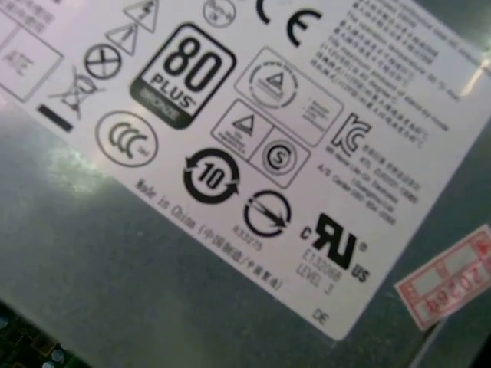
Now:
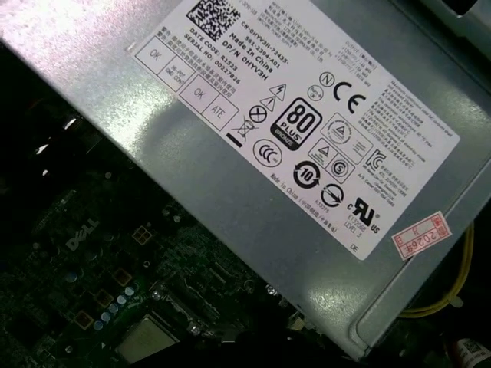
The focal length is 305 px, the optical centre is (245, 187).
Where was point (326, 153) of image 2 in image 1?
[249, 130]
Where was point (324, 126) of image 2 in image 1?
[241, 76]
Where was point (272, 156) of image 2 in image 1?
[138, 143]
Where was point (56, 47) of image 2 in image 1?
out of view
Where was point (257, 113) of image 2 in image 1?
[101, 59]
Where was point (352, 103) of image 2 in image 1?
[295, 26]
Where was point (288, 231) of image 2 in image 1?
[179, 297]
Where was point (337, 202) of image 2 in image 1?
[280, 226]
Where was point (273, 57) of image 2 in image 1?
out of view
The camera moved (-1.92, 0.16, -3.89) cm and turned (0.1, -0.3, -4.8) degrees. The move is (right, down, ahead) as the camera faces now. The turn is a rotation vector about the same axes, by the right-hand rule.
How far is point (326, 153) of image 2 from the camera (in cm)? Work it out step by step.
In image 1: (249, 130)
Lens distortion: small
With the camera's turn undone = (249, 130) rotated by (-0.1, 0.3, 4.8) degrees = (255, 131)
Shift in x = 255 - 326 = -71 px
Pixels from centre = 255 - 245 = 10 px
Depth = (focal length · move right - pixels from centre · move ahead) / shift = (305 · (-1.92) - 10 · (-3.89)) / (-71) = (-585.6 - (-38.9)) / (-71) = -546.7 / (-71) = 7.7 cm
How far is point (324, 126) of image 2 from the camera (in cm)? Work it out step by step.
In image 1: (241, 76)
Lens distortion: small
With the camera's turn undone = (241, 76) rotated by (-0.1, 0.3, 4.8) degrees = (252, 77)
Shift in x = 252 - 324 = -72 px
Pixels from centre = 252 - 245 = 7 px
Depth = (focal length · move right - pixels from centre · move ahead) / shift = (305 · (-1.92) - 7 · (-3.89)) / (-72) = (-585.6 - (-27.23)) / (-72) = -558.37 / (-72) = 7.8 cm
